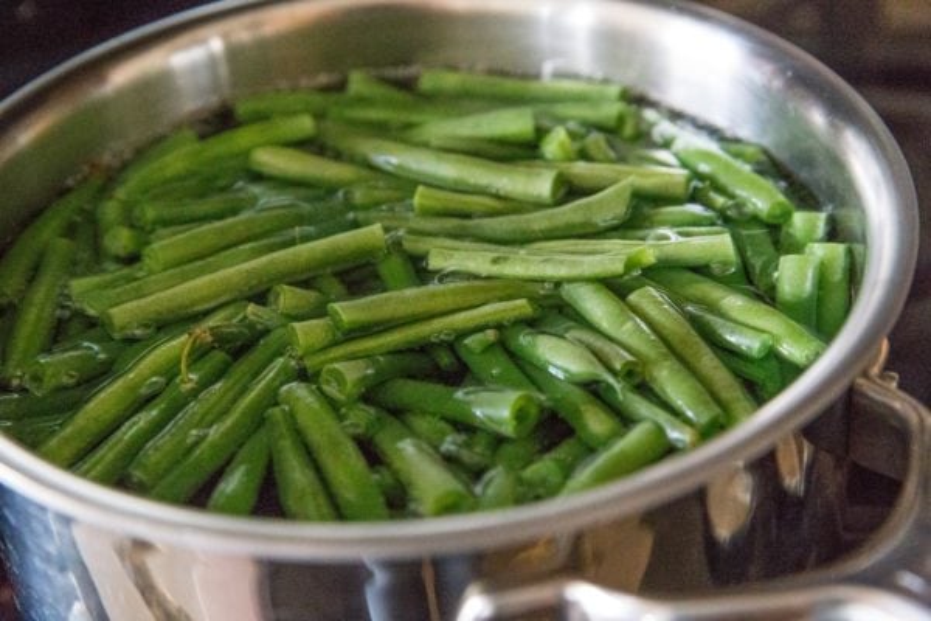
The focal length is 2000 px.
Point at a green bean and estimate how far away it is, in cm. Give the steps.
Pixel: (247, 278)
Endpoints: (104, 322), (384, 235)
Apparent size = sqrt((384 - 104)^2 + (322 - 235)^2) = 293 px
True size ≈ 7.2 cm
Depth = focal length * true size / apparent size = 2000 * 7.2 / 293 = 49.1 cm
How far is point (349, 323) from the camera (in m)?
0.469
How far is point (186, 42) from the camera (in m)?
0.571
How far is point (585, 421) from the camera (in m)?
0.446
